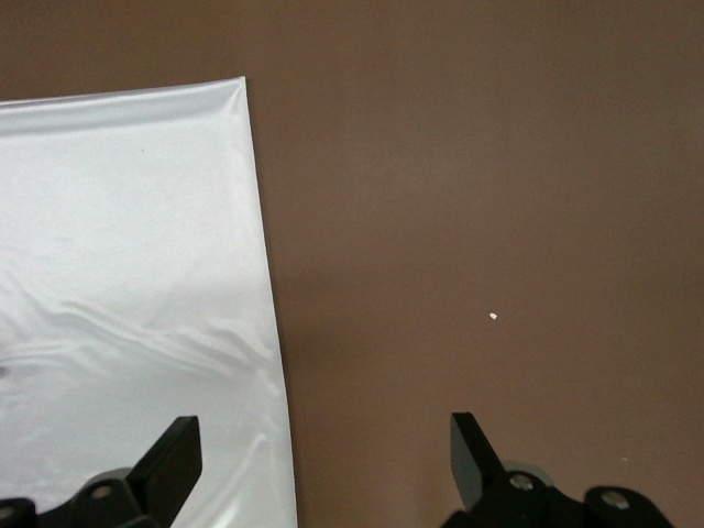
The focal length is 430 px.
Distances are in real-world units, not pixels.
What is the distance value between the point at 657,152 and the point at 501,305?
0.294 metres

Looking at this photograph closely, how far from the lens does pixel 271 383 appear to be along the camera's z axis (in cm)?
60.1

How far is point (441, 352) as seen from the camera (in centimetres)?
59.9

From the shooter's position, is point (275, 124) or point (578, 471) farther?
point (578, 471)

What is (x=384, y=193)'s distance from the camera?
0.575 meters

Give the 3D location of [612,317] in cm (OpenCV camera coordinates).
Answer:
(36.3, 7.3, 59.5)

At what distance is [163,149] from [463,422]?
21.93 inches

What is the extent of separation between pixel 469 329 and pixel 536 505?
1.689 ft

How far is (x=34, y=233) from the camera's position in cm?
57.6

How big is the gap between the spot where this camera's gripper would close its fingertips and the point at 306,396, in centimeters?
46.3

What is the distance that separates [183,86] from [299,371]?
16.35 inches

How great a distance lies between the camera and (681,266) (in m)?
0.588

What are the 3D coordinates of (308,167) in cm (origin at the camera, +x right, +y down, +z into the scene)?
(-6.2, -13.1, 57.1)

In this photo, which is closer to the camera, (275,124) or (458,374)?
(275,124)

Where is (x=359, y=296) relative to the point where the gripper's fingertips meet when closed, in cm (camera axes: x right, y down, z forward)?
(1.7, -1.7, 42.6)

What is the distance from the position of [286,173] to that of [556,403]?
0.500m

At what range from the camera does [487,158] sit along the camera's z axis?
1.872ft

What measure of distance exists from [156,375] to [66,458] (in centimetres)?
18.5

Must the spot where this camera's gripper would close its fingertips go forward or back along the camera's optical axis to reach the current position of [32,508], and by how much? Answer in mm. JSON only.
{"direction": "back", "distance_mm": 61}

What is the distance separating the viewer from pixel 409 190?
57.5cm

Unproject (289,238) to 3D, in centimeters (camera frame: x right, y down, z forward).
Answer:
(-8.8, -3.8, 58.1)

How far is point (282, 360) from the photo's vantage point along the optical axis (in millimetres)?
598

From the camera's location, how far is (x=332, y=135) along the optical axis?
56.7 cm

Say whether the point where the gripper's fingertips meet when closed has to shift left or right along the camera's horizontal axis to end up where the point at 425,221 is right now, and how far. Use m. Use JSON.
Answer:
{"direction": "right", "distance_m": 0.106}
